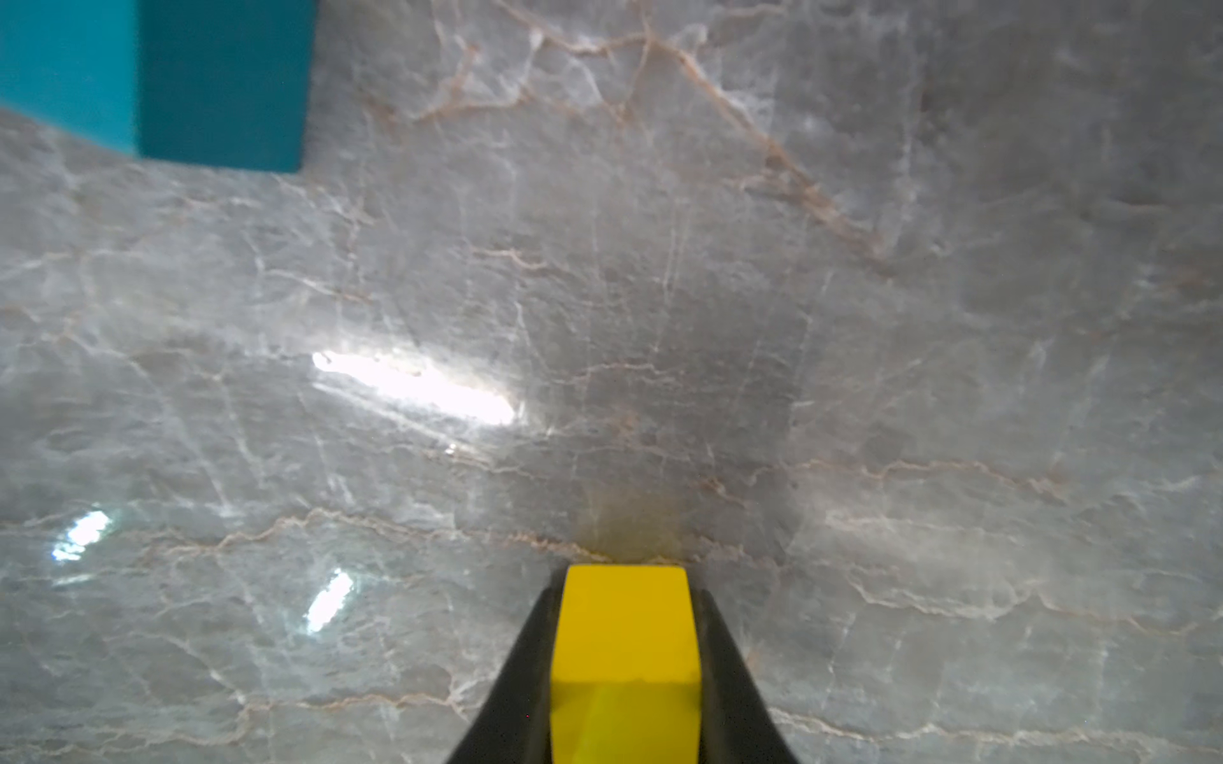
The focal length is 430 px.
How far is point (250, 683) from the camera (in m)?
0.104
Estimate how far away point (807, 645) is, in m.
0.099
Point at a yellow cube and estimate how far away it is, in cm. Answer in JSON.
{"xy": [626, 659], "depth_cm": 7.2}
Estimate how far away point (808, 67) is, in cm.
6.6
